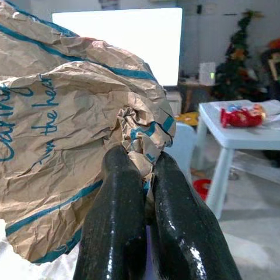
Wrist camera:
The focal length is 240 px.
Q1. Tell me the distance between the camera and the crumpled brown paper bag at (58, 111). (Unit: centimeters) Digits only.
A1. 11.9

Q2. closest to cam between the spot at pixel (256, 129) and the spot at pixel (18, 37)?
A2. spot at pixel (18, 37)

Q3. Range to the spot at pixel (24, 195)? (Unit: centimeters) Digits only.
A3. 11.2

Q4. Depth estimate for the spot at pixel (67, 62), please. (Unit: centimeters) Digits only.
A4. 11.6

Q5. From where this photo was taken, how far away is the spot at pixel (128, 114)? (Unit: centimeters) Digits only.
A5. 10.8

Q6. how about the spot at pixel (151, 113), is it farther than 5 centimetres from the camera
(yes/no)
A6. Yes

